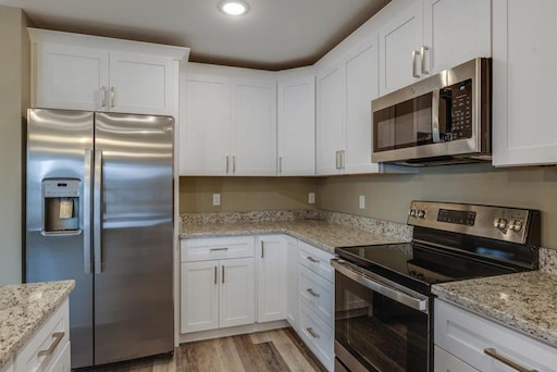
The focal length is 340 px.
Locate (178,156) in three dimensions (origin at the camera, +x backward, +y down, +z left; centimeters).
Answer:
(-274, -24, 81)

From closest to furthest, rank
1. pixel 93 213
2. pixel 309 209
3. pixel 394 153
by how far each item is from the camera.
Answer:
pixel 394 153
pixel 93 213
pixel 309 209

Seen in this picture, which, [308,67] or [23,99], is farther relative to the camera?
[308,67]

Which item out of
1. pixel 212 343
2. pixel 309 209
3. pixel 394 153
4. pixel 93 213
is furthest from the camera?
pixel 309 209

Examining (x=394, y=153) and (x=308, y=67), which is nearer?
(x=394, y=153)

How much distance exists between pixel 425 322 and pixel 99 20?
8.81 ft

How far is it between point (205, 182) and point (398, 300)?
87.9 inches

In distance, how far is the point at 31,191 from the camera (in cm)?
214

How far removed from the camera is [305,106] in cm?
301

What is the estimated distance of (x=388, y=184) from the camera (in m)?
2.47

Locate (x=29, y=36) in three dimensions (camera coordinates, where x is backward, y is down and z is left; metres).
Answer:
(-2.28, -1.00, 1.66)

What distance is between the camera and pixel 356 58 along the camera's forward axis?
233 cm

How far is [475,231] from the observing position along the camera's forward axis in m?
1.68

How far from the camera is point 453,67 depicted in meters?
1.51

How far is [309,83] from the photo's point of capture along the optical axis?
299cm

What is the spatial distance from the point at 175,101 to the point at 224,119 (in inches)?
19.6

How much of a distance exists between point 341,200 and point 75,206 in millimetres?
2113

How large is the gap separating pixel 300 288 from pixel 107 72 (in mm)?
2123

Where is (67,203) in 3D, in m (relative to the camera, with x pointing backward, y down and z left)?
(-2.21, 0.12, 1.38)

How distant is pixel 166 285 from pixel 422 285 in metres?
1.78

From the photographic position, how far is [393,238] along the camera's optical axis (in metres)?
2.34

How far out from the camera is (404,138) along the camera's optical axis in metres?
1.80
